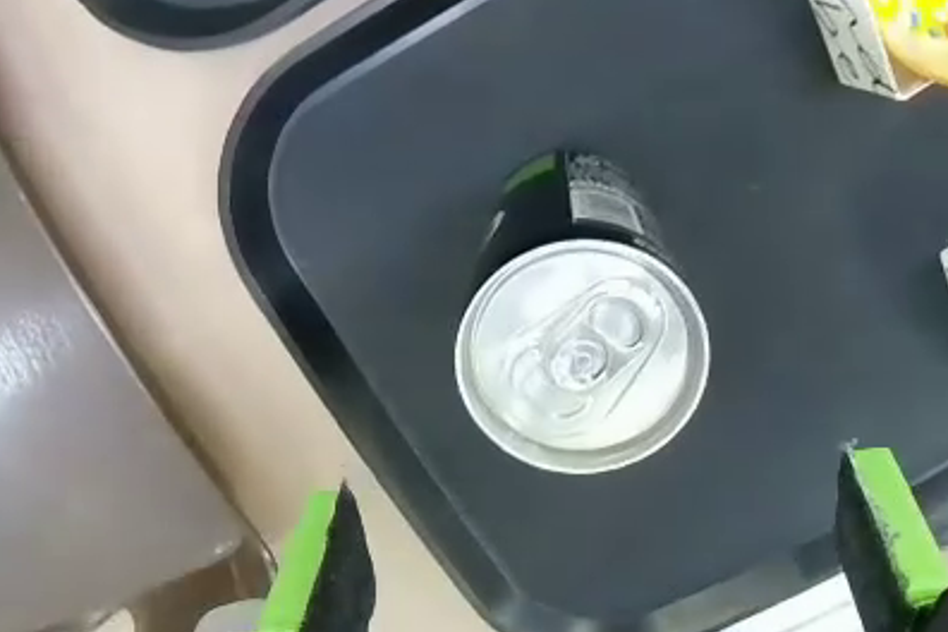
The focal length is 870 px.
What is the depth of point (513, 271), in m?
0.175
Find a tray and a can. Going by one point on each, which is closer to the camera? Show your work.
Tray: at (633, 25), depth ≈ 27.2 cm
Can: at (585, 338), depth ≈ 17.8 cm
Depths: 17.8 < 27.2
Closer: can
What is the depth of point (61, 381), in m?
0.312
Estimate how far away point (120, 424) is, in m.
0.315
